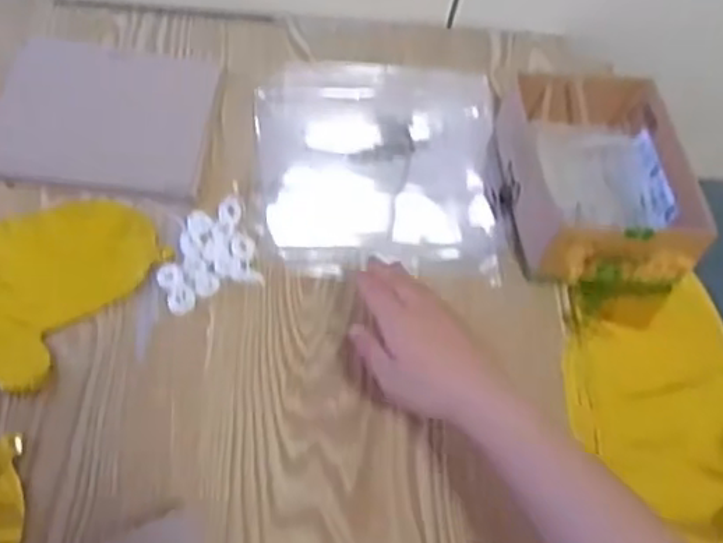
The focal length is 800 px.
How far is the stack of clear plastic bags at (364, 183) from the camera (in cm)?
70.5
